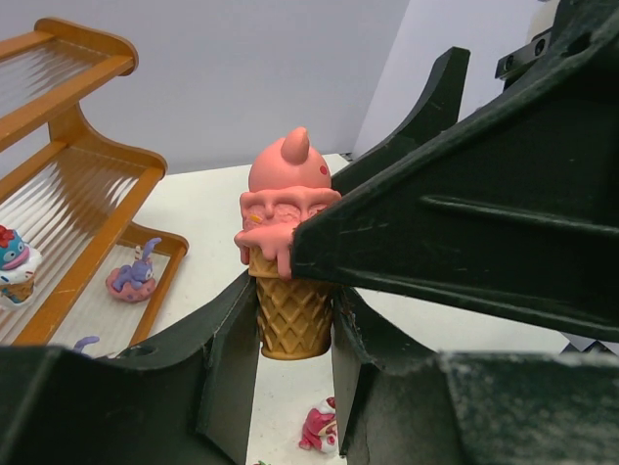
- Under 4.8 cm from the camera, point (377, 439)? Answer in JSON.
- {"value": true}
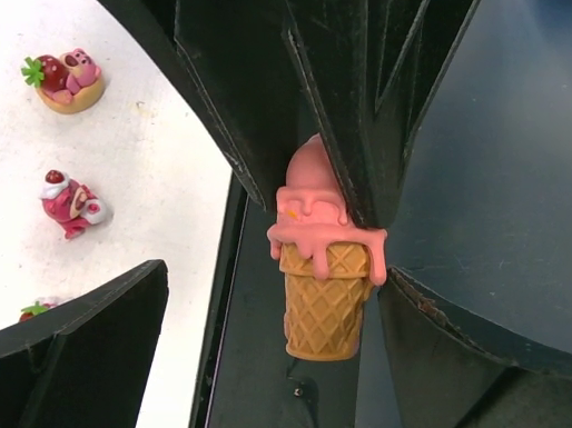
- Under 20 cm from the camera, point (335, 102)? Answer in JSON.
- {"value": true}
